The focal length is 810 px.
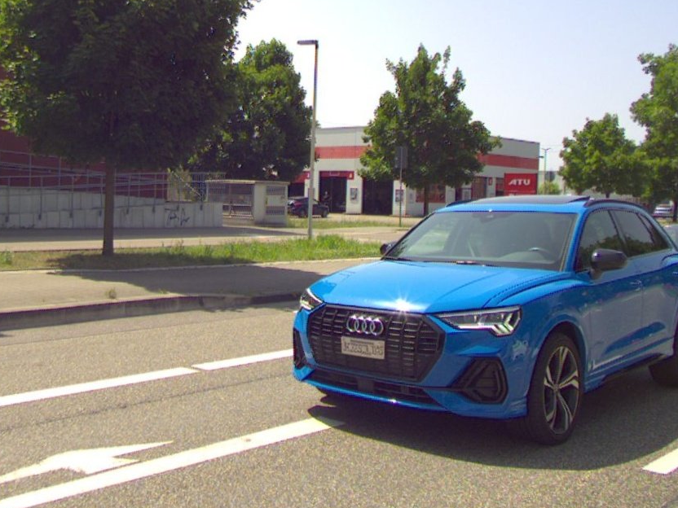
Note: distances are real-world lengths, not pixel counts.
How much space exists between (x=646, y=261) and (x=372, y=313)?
2.60m

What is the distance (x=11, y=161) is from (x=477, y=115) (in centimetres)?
2264

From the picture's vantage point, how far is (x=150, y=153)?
1505 centimetres

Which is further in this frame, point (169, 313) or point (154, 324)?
point (169, 313)

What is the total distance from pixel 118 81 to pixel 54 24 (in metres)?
1.61

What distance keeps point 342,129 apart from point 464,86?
29.3 m

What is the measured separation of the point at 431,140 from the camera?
43226mm

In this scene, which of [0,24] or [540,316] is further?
[0,24]

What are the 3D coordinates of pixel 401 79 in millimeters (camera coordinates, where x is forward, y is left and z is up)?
(40146, -2873, 8103)

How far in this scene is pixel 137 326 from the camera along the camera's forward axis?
9.81 m

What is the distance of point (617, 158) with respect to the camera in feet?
188

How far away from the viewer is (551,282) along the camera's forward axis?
5759 mm

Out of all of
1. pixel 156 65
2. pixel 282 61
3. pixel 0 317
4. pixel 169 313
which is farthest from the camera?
pixel 282 61

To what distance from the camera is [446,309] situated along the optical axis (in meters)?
5.35

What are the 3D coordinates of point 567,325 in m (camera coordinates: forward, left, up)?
(6.09, -1.52, -0.46)

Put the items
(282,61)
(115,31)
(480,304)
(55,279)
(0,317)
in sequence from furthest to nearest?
(282,61) → (115,31) → (55,279) → (0,317) → (480,304)

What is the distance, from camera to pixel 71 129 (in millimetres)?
14816

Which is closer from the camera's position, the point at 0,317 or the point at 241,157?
the point at 0,317

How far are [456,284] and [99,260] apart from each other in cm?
1111

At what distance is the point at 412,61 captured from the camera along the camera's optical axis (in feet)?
133

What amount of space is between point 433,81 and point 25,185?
2064 cm

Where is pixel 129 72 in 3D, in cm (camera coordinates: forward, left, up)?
(1413, 377, 317)

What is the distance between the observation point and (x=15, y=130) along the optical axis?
14836mm
